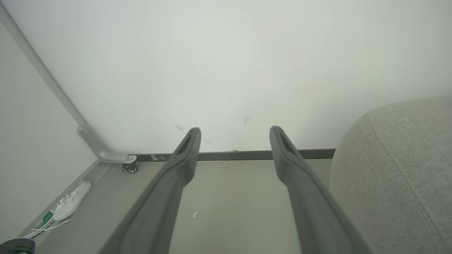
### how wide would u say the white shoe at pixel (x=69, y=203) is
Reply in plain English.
Best guess: 6.9 cm.

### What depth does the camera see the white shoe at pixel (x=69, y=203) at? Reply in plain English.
Estimated at 67.7 cm.

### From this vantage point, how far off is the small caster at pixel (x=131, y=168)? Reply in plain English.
About 78.2 cm.

